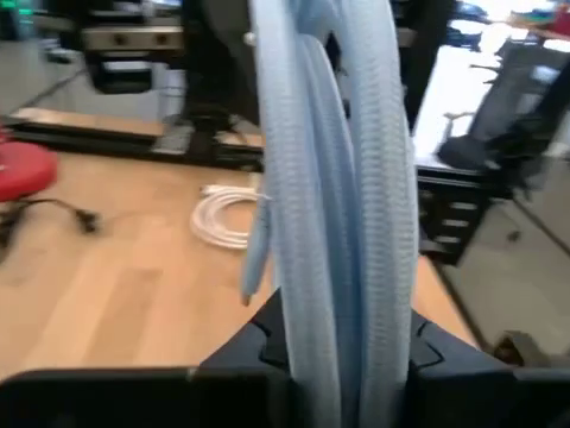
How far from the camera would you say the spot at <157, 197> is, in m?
Roughly 0.608 meters from the viewpoint.
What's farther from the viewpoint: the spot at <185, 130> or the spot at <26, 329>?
I think the spot at <185, 130>.
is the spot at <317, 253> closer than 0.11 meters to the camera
yes
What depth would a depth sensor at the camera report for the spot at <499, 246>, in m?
It's about 2.203 meters away.
